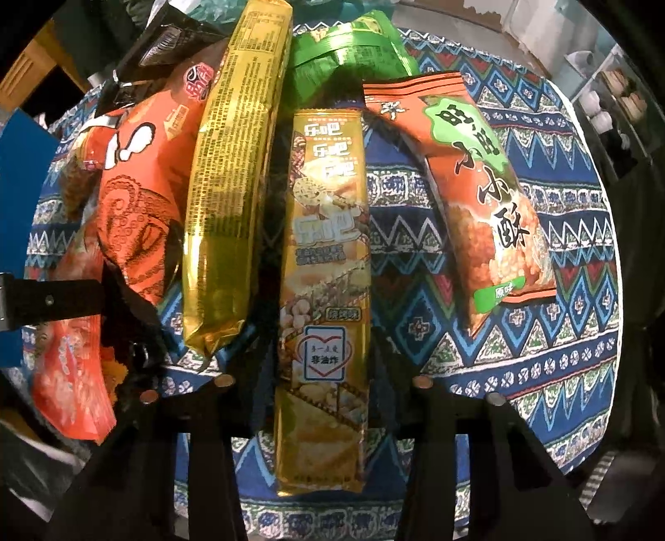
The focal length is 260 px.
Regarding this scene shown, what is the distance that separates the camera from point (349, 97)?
162 mm

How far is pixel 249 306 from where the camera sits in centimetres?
10.7

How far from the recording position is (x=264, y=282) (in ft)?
0.472

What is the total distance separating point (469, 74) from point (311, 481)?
31.6 centimetres

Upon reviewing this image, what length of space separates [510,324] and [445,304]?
0.052 metres

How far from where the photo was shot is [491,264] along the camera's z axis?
10.5cm

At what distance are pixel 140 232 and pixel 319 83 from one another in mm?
134

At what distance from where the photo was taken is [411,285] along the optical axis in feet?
0.463

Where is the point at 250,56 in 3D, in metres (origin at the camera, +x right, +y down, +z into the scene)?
(-0.035, -0.104, 0.090)

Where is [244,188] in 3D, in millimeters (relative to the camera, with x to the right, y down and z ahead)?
(-32, -33, 98)

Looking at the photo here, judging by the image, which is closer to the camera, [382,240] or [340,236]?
[340,236]

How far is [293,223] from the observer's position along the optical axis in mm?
118

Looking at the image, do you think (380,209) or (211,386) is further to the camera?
(380,209)

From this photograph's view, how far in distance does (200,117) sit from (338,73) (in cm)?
9.1

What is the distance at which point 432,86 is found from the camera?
0.124 meters

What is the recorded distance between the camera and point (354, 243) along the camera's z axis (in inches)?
4.50

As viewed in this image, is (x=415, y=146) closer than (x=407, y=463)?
No
